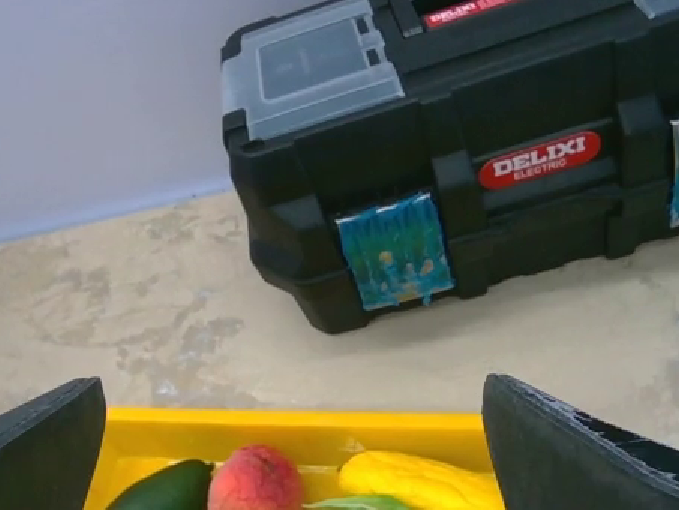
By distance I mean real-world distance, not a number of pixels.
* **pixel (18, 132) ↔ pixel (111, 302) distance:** 213 mm
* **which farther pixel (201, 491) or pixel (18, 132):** Pixel (18, 132)
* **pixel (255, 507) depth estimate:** 417 mm
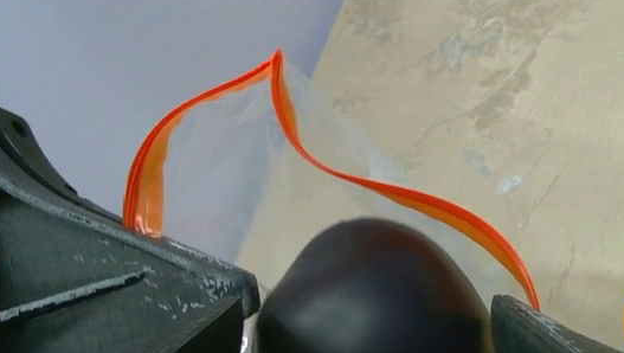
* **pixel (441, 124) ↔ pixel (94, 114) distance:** 348 mm
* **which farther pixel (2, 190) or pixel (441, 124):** Pixel (441, 124)
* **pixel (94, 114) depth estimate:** 546 mm
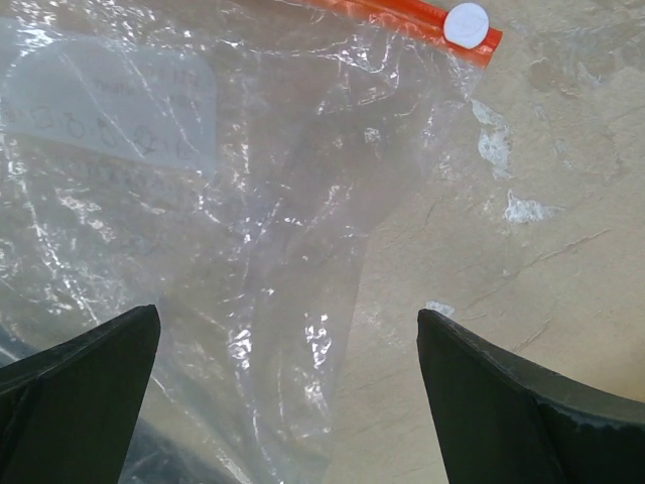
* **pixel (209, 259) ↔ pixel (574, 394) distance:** 184 mm
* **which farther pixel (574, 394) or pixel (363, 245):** Pixel (363, 245)
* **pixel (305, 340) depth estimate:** 247 mm
